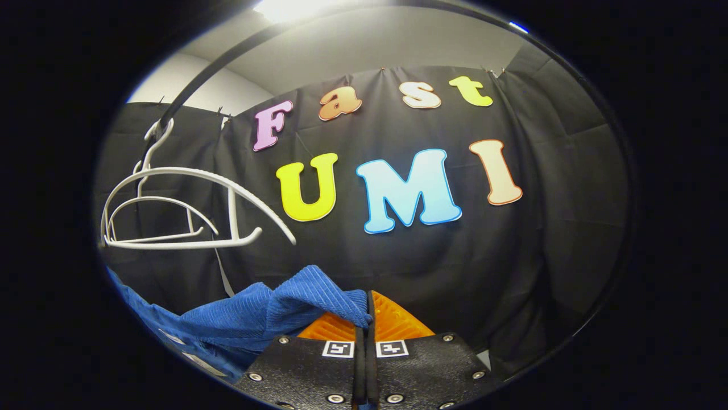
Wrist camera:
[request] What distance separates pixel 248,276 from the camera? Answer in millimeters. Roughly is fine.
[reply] 735 mm
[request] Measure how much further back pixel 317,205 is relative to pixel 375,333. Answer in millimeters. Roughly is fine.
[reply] 686 mm
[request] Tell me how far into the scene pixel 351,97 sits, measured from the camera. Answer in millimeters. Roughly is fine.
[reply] 768 mm
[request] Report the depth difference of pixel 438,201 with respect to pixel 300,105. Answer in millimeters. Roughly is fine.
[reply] -192 mm
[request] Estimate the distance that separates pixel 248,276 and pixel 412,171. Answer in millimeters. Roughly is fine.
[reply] 960 mm
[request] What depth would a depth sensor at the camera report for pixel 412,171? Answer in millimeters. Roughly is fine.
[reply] 677 mm
